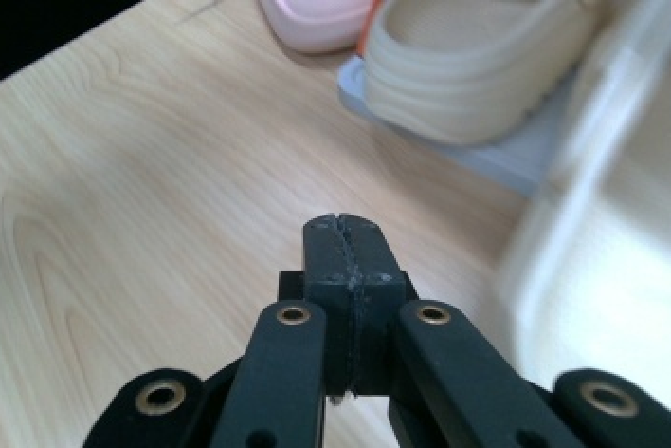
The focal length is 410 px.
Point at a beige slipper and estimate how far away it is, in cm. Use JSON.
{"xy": [472, 65], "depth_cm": 17.2}
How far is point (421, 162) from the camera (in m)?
0.223
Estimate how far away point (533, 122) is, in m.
0.213
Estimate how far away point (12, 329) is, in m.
0.208
